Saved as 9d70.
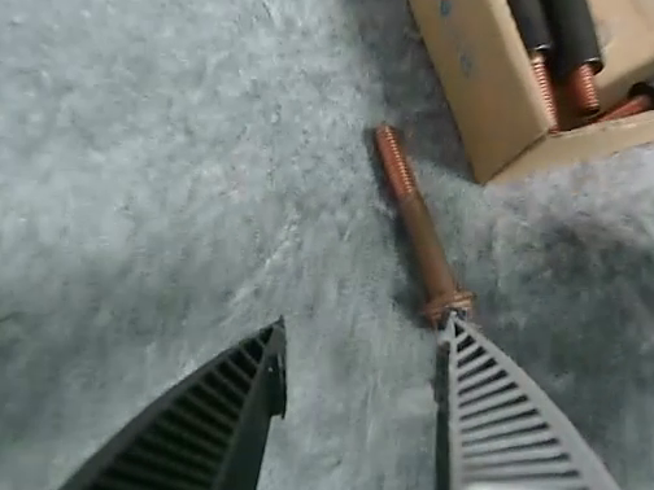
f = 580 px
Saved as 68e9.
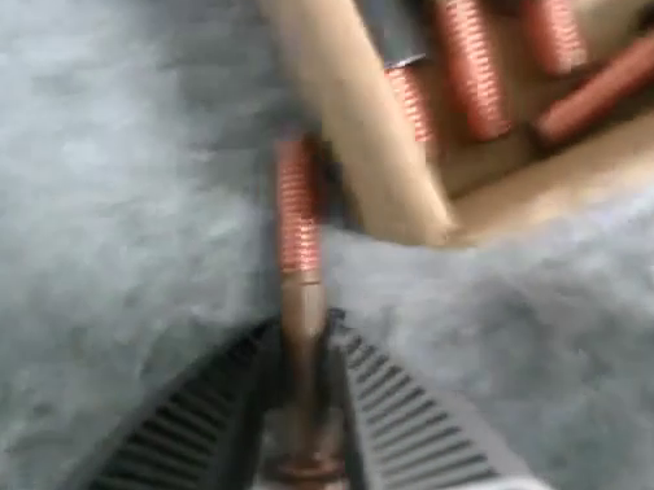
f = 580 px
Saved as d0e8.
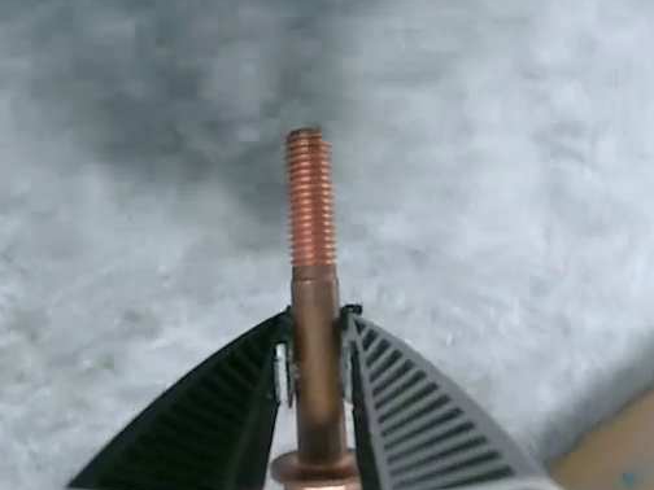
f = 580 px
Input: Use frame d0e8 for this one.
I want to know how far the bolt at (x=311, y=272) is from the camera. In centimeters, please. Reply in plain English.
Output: The estimated depth of the bolt at (x=311, y=272) from the camera is 12 cm.
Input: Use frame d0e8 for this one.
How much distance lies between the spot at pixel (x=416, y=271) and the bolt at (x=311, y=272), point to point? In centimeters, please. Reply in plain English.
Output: The spot at pixel (x=416, y=271) and the bolt at (x=311, y=272) are 8 cm apart.
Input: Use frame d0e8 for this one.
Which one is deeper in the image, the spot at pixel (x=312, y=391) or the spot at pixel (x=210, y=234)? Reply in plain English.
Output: Out of the spot at pixel (x=210, y=234) and the spot at pixel (x=312, y=391), the one further from the camera is the spot at pixel (x=210, y=234).
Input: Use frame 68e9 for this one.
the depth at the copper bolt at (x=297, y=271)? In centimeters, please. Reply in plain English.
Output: The copper bolt at (x=297, y=271) has a depth from the camera of 12 cm.
